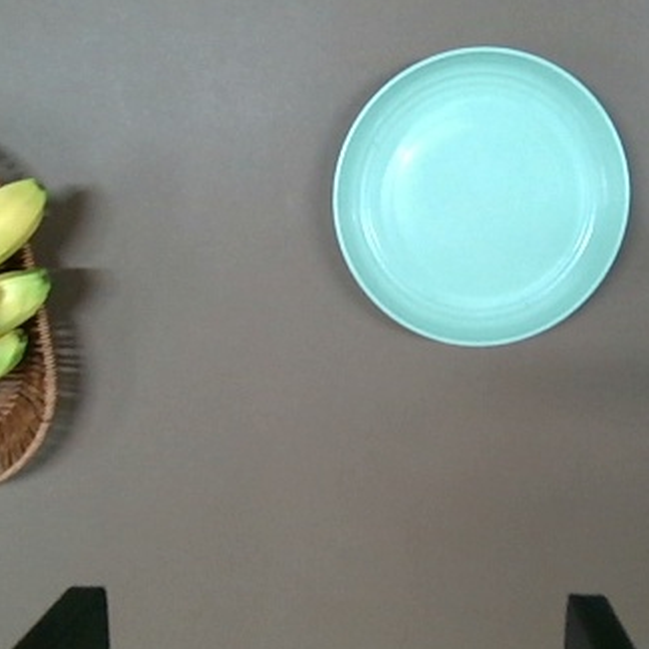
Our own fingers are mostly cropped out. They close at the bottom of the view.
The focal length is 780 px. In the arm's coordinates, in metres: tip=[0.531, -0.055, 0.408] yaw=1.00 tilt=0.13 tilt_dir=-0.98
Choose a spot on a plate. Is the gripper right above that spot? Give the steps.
Plate: pixel (481, 195)
Where the gripper would land: (400, 321)
Gap right in the image ~ 0.057 m
Gap up in the image ~ 0.084 m
Image right, in the arm's axes = (cos(yaw), sin(yaw)) = (cos(1.00), sin(1.00)) = (0.540, 0.841)
Image up, in the arm's axes = (-sin(yaw), cos(yaw)) = (-0.841, 0.540)
Move = gap right * image right + gap up * image up = 0.057 * (0.540, 0.841) + 0.084 * (-0.841, 0.540) = (-0.040, 0.093) m
Goal = tip + move = (0.531, -0.055) + (-0.040, 0.093) = (0.491, 0.038) m
Length of the move = sqrt((-0.040)**2 + 0.093**2) = 0.101 m
Lined up (within 0.02 m)? 0.101 >= 0.02, so no
